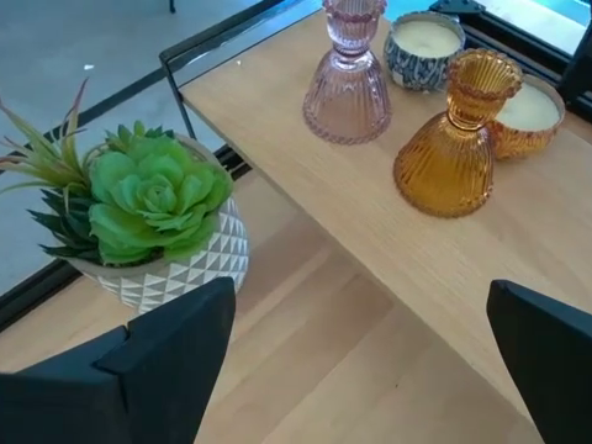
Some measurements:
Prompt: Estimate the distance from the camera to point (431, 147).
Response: 24.8 cm

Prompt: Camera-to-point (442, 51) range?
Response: 30.0 cm

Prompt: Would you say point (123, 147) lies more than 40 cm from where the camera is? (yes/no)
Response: no

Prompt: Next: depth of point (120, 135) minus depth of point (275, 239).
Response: -11.6 cm

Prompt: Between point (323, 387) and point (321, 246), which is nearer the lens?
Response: point (323, 387)

